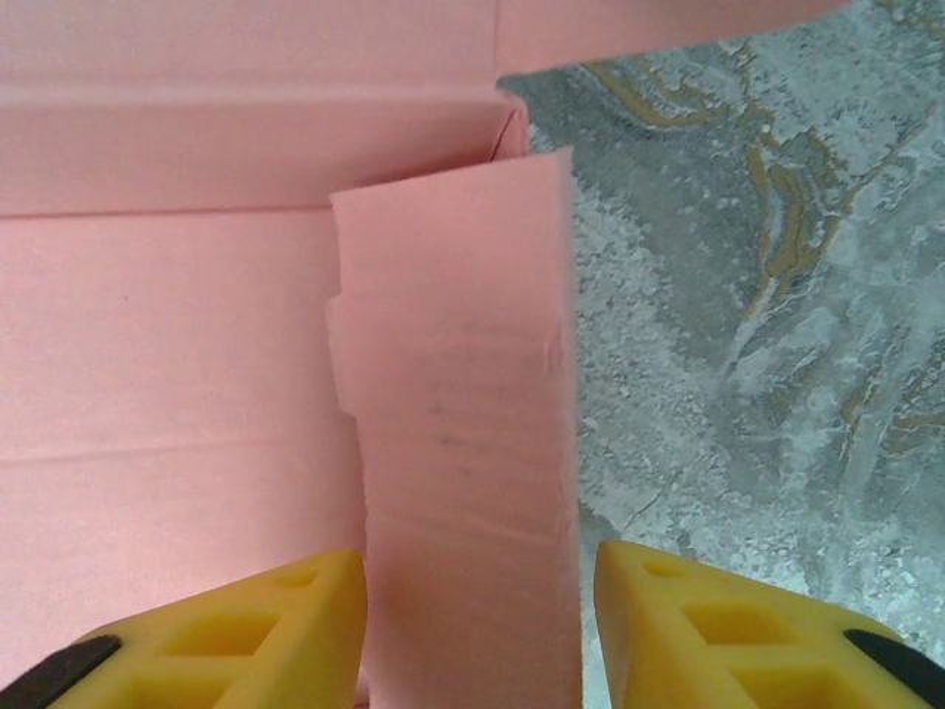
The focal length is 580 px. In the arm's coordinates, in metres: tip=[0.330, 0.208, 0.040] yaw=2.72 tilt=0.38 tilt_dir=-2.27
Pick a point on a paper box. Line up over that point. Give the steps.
Paper box: at (287, 299)
Going straight down, the gripper lands at: (481, 573)
Offset right in the picture ≈ -0.033 m
Offset up in the picture ≈ 0.046 m
Picture right, in the arm's axes = (cos(yaw), sin(yaw)) = (cos(2.72), sin(2.72)) = (-0.912, 0.409)
Picture up, in the arm's axes = (-sin(yaw), cos(yaw)) = (-0.409, -0.912)
Move = offset right · picture right + offset up · picture up = -0.033 · (-0.912, 0.409) + 0.046 · (-0.409, -0.912) = (0.011, -0.055) m
New position = tip + move = (0.330, 0.208) + (0.011, -0.055) = (0.341, 0.153) m
Length of the move = √(0.011² + (-0.055)²) = 0.056 m
Lined up before the move (within 0.02 m)? 0.056 ≥ 0.02, so no
